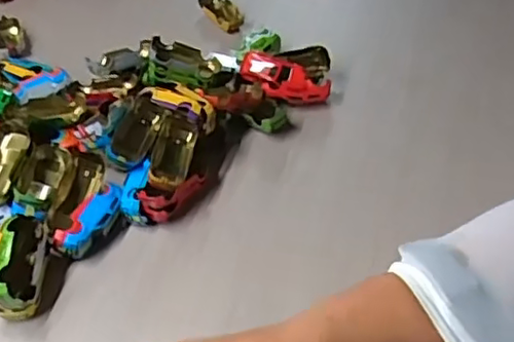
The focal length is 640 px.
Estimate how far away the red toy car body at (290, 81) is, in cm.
57.1
